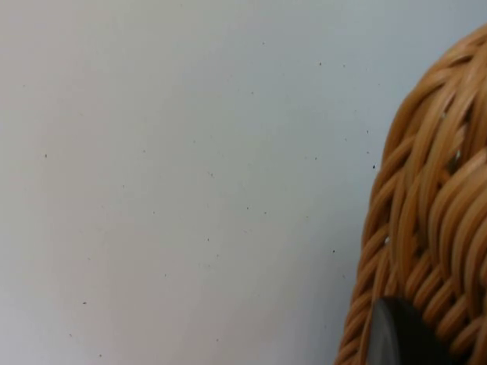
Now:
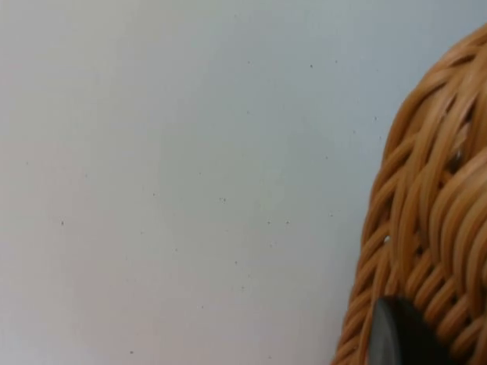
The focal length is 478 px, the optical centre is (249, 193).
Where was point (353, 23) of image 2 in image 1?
[370, 47]
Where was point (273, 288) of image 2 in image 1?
[233, 276]
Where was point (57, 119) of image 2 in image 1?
[70, 46]
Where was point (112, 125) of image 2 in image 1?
[122, 70]
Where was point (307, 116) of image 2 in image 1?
[307, 121]
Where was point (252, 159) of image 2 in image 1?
[247, 146]
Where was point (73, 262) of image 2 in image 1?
[47, 195]
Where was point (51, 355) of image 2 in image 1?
[0, 284]
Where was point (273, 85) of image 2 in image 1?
[284, 81]
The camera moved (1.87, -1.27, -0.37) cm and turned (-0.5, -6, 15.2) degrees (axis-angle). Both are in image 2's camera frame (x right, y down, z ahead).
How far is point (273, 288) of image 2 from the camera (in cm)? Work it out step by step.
Match in image 1: (233, 276)
Lens distortion: small
Corrected for the turn = (233, 276) rotated by (0.5, 6, -15.2) degrees = (304, 267)
Parallax in x = 304 - 273 = 31 px
Pixels from centre = 304 - 249 = 55 px
Depth = (focal length · move right - pixels from centre · move ahead) / parallax = (478 · 1.87 - 55 · (-0.37)) / 31 = (893.86 - (-20.35)) / 31 = 914.21 / 31 = 29.5 cm
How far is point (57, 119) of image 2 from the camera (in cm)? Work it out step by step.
Match in image 1: (70, 46)
Lens distortion: small
Corrected for the turn = (70, 46) rotated by (0.5, 6, -15.2) degrees = (93, 91)
Parallax in x = 93 - 57 = 36 px
Pixels from centre = 93 - 249 = -156 px
Depth = (focal length · move right - pixels from centre · move ahead) / parallax = (478 · 1.87 - (-156) · (-0.37)) / 36 = (893.86 - 57.72) / 36 = 836.14 / 36 = 23.2 cm
